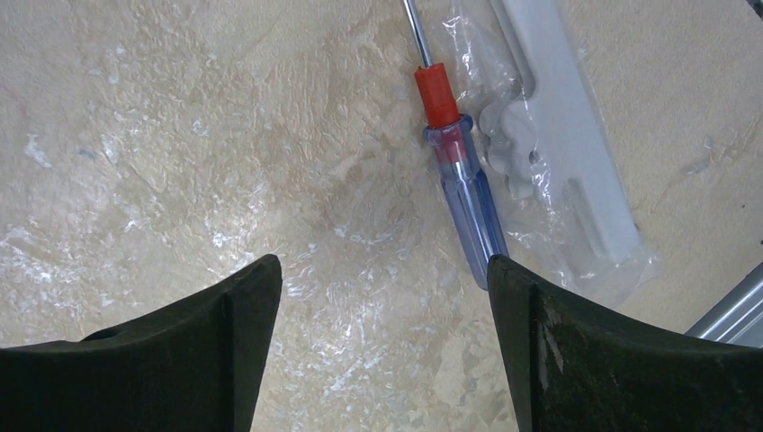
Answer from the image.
<question>fingertips—the screwdriver @ x=449, y=130 distance? Reply in plain English.</question>
<answer>I'd put it at 57 mm.</answer>
